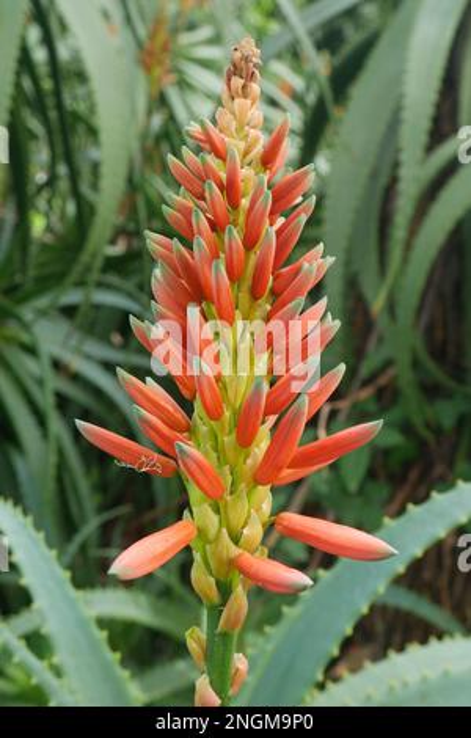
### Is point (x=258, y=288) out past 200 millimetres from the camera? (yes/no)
yes

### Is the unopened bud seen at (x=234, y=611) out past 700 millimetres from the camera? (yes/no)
no

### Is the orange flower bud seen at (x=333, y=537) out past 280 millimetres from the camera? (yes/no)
yes

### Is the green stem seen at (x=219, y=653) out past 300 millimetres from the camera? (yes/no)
yes

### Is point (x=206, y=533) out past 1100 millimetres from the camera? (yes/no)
no

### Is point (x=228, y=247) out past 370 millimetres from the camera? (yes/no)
yes

